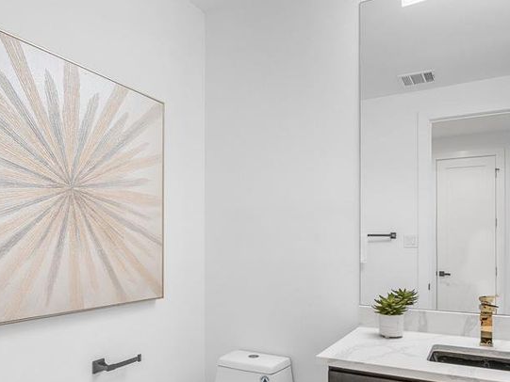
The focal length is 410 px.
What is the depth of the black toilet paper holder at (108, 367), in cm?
172.8
